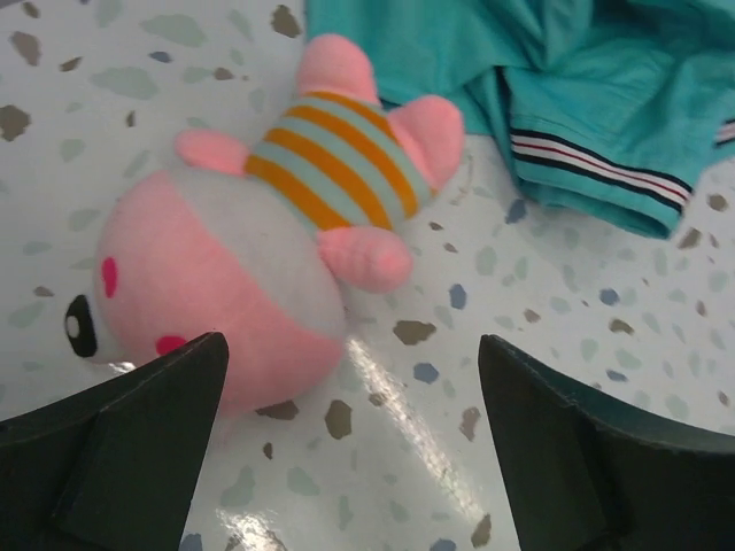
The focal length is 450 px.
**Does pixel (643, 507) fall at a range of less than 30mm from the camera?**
no

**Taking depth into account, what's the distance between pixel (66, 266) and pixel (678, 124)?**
341mm

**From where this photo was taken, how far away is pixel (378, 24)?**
272mm

